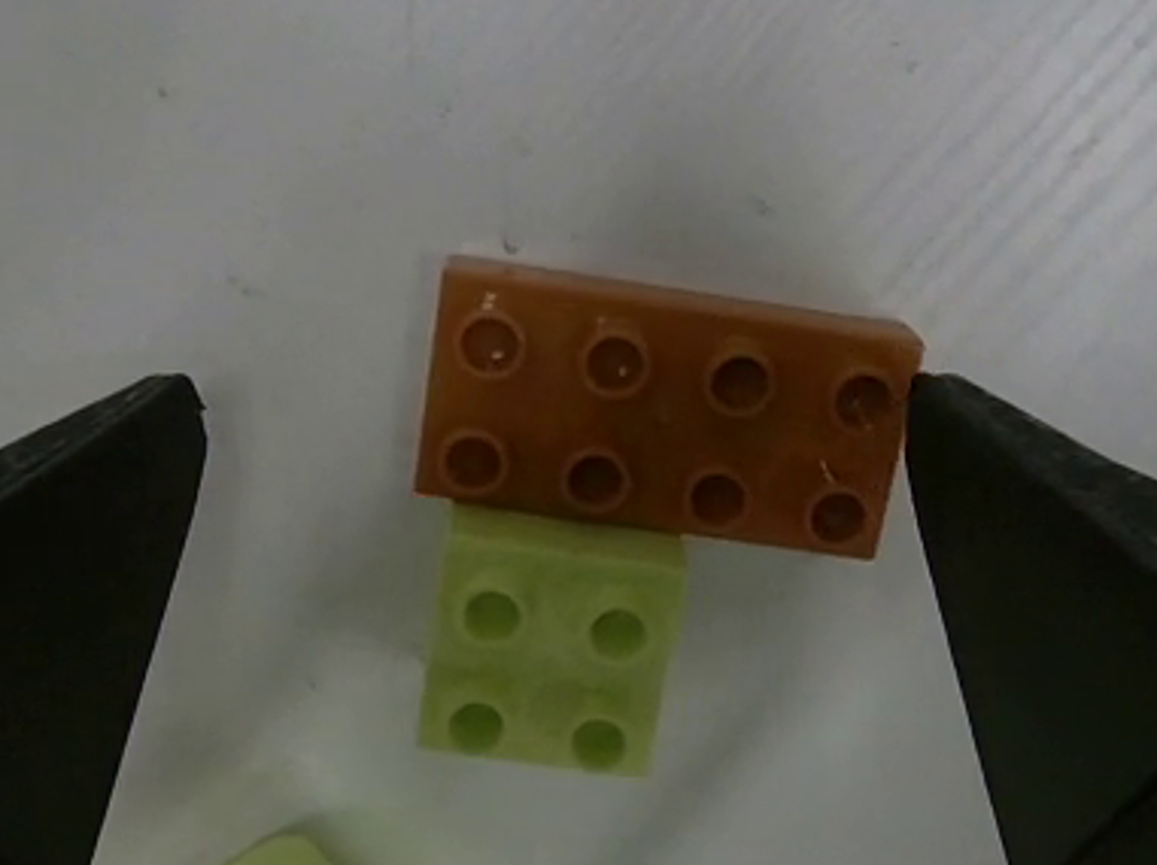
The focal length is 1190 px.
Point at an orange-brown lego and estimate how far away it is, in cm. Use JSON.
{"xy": [593, 399], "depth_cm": 15.4}
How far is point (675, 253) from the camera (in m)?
0.160
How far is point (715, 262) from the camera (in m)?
0.160
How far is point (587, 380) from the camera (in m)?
0.150
